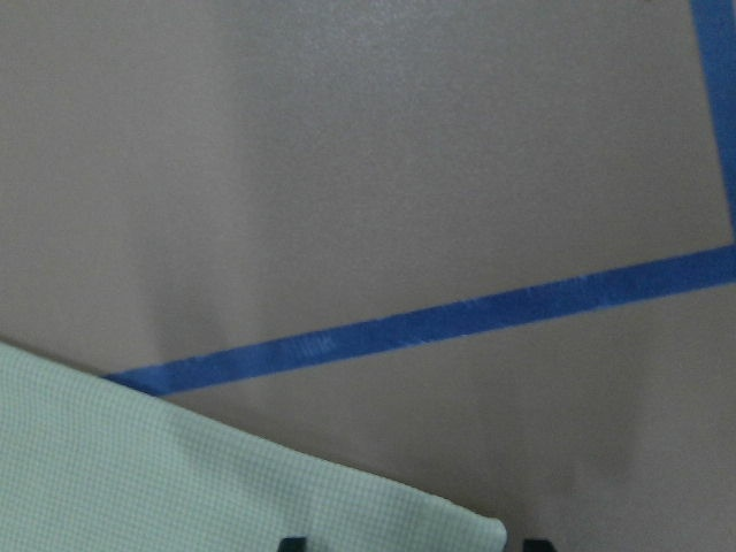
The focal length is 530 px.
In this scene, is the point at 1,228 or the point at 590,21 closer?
the point at 590,21

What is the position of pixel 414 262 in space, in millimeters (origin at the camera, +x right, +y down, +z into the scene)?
(13, -3, 153)

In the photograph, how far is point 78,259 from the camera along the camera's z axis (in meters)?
0.17

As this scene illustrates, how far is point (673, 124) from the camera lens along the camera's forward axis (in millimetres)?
140

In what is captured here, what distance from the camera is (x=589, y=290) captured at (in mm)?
146

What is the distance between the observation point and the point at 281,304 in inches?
6.27

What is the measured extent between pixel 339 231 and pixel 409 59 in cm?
5.2

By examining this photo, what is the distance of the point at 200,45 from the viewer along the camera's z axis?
0.16 meters

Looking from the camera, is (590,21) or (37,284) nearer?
(590,21)

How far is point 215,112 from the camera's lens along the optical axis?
15.7 centimetres

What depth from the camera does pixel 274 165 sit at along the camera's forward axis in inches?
6.13

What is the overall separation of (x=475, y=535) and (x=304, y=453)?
5.5 cm

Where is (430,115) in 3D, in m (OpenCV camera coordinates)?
(0.017, -0.044, 0.149)

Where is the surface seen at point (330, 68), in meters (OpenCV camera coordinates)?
(-0.011, -0.059, 0.151)

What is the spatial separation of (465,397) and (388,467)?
3.2 centimetres

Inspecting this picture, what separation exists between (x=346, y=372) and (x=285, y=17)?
10.4cm

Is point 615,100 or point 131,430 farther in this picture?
point 131,430

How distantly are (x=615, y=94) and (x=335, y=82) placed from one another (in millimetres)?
76

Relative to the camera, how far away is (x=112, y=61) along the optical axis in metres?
0.16

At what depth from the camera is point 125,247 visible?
16.4 centimetres
